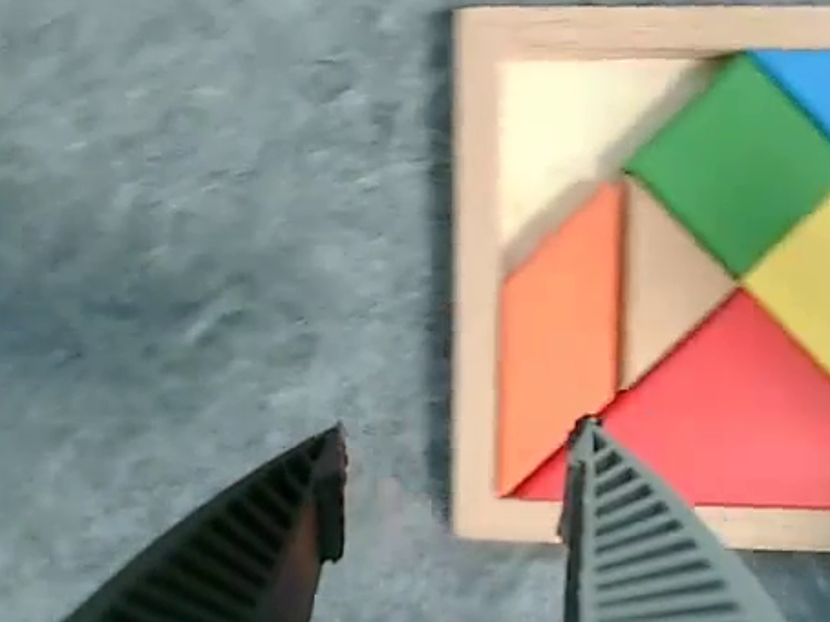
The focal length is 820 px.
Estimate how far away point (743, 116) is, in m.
0.183
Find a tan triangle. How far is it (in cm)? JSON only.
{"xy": [671, 286], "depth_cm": 18.9}
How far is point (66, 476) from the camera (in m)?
0.201
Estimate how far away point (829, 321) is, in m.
0.184
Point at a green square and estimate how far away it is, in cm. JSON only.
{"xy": [741, 165], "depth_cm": 18.4}
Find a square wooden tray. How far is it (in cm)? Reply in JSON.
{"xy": [492, 37], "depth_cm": 18.6}
